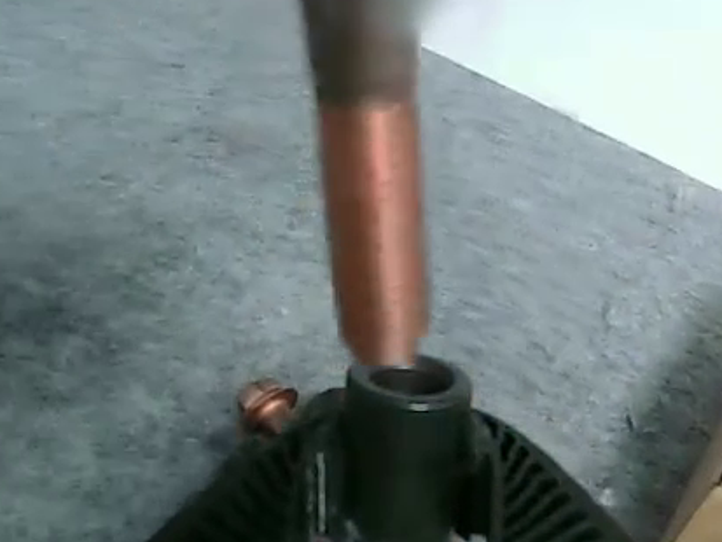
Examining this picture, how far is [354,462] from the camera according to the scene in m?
0.109

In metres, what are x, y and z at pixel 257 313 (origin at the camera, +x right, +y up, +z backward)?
(-0.038, -0.016, -0.294)

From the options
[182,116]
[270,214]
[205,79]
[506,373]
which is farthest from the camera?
[205,79]

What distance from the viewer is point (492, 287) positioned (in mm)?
330

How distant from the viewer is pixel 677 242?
384 mm

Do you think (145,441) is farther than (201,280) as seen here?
No

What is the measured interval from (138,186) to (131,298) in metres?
0.070

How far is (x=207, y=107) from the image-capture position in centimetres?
40.3

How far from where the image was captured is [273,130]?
397mm

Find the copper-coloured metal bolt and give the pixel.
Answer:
[369,196]

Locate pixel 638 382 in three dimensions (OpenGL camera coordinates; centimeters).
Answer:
(10.9, -4.4, -30.0)

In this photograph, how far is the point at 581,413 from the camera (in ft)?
0.925

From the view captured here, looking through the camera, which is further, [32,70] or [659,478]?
[32,70]

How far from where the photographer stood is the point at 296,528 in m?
0.097

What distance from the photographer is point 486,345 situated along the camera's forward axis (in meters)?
0.302

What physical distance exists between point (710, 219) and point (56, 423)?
32.9cm

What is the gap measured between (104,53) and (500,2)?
22.5 cm

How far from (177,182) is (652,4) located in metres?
0.269
